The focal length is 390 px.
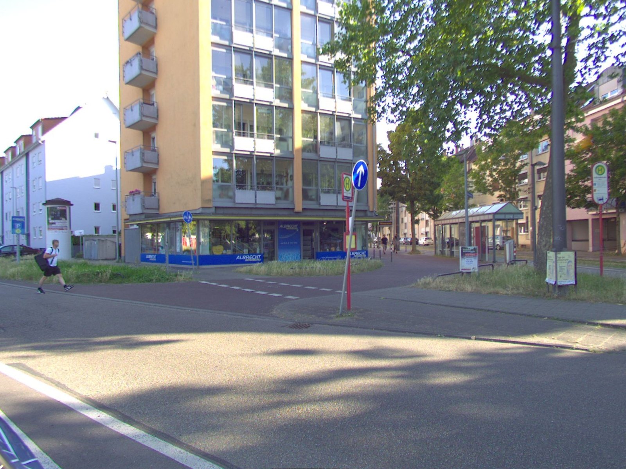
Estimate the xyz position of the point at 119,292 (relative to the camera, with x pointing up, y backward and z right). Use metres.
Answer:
(-1.82, -12.62, -6.30)

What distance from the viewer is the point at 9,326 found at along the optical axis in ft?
24.1

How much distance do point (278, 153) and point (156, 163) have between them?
26.4 feet

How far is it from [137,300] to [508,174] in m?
39.7

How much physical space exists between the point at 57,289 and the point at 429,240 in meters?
60.9

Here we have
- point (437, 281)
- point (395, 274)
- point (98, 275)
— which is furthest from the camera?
point (395, 274)

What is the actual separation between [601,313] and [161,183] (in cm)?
2232

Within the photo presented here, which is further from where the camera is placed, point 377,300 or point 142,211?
point 142,211

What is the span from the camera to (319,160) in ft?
74.6

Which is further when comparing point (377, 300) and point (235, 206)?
point (235, 206)

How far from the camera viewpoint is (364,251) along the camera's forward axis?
2521 centimetres

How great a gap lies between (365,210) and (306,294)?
1327cm

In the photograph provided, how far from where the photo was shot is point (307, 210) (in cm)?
2253

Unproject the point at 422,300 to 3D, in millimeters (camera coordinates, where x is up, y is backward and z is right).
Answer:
(-1678, -10200, 2847)

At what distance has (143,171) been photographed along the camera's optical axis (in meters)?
24.7

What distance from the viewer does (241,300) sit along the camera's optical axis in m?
10.9

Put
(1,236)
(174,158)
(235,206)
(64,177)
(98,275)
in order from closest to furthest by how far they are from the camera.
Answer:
(98,275) < (235,206) < (174,158) < (64,177) < (1,236)

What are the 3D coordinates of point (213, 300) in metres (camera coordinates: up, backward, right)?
(-1.78, -10.72, -2.75)

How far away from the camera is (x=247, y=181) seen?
2221cm

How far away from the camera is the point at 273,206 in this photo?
70.2 feet

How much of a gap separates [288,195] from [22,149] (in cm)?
4732

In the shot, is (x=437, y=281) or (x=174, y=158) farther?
(x=174, y=158)

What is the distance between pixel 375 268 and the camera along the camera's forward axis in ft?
65.1
